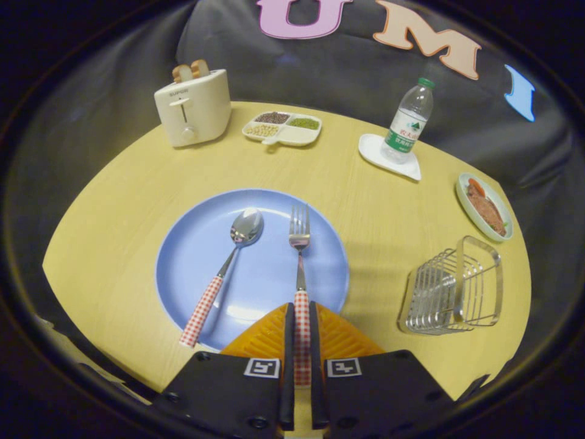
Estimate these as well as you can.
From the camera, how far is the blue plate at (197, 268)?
~21.2 centimeters

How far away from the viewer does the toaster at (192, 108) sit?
~28.8 centimeters

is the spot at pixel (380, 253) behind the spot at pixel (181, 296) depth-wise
yes

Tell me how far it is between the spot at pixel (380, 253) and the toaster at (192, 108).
~43.1 centimeters

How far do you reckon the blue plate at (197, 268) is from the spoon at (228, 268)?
~3.8 centimeters

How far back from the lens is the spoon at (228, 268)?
~21.8 centimeters

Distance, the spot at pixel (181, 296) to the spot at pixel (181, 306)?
~1.4 centimeters

